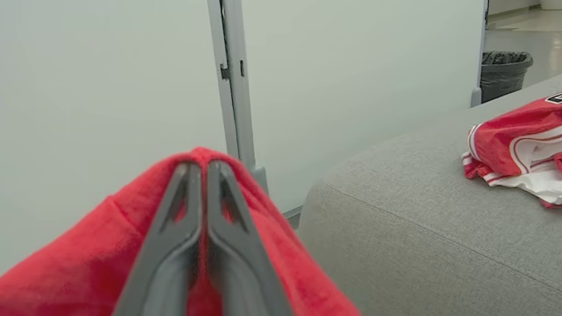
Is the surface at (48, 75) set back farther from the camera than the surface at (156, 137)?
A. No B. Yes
A. No

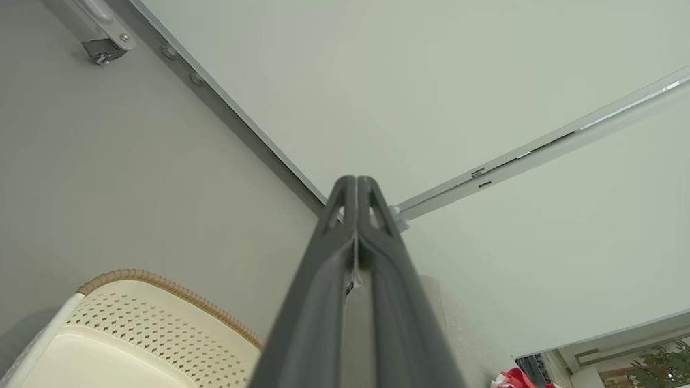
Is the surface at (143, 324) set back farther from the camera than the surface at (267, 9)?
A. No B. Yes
A. No

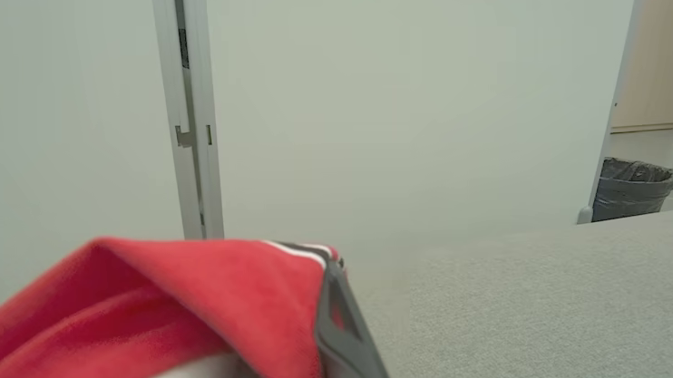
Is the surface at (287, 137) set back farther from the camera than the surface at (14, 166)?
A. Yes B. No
A. Yes

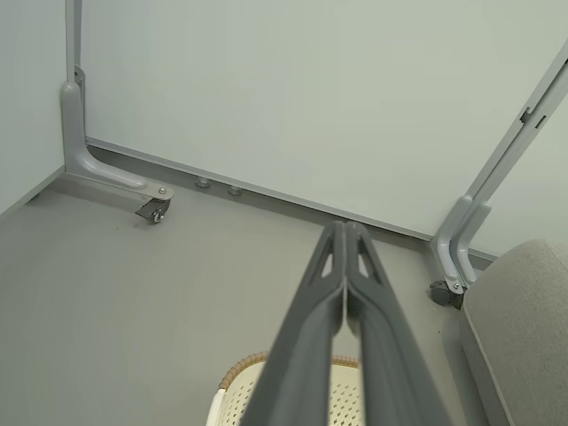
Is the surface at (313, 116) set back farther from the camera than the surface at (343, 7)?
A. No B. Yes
B. Yes

